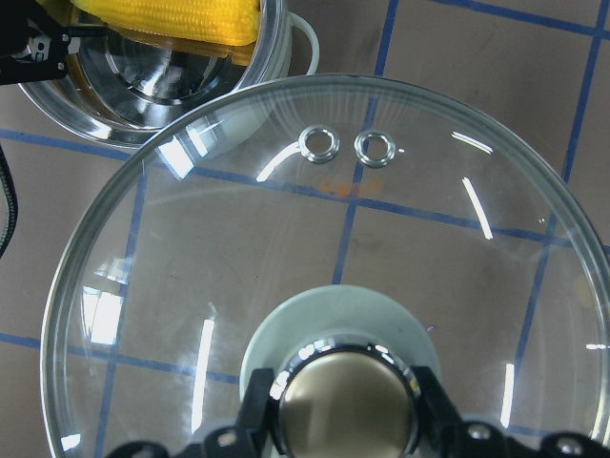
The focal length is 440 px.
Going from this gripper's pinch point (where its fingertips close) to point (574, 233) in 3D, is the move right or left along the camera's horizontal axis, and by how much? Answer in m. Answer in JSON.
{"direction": "right", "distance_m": 0.113}

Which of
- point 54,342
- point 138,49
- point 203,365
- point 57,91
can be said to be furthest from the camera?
point 138,49

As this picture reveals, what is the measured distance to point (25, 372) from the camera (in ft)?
1.718

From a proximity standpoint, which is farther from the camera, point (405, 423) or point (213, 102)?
point (213, 102)

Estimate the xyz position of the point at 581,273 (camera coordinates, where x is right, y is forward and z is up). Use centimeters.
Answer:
(12.9, 21.0, -2.3)

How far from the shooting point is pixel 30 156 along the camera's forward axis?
497 mm

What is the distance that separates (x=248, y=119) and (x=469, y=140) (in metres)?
0.107

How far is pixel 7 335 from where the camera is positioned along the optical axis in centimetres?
51.9

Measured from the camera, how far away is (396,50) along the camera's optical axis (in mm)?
492

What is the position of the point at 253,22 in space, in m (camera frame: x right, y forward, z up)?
(-0.052, 0.400, 0.185)

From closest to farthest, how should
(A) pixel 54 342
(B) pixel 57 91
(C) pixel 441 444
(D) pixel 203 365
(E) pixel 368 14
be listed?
(C) pixel 441 444
(A) pixel 54 342
(D) pixel 203 365
(B) pixel 57 91
(E) pixel 368 14

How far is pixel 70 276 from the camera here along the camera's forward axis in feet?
0.667

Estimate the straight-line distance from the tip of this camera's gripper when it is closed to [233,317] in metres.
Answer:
0.087

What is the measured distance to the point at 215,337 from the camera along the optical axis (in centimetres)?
22.6

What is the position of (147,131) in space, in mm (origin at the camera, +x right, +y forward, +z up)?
(-144, 387, 83)

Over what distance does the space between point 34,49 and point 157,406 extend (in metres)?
0.244

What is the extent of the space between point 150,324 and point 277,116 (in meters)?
0.121

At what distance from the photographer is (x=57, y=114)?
374 millimetres

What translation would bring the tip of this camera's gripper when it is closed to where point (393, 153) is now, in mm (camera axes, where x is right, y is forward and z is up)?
(31, 64, 97)

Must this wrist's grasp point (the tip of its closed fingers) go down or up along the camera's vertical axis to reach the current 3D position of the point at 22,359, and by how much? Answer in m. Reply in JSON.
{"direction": "down", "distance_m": 0.099}

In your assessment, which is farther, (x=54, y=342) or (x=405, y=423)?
(x=54, y=342)

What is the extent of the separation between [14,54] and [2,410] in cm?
45.3

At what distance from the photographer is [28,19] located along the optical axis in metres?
0.280

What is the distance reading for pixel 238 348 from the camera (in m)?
0.227

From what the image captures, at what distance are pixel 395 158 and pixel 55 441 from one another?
7.99 inches

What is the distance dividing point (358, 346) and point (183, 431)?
130mm

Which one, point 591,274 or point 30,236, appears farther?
point 30,236
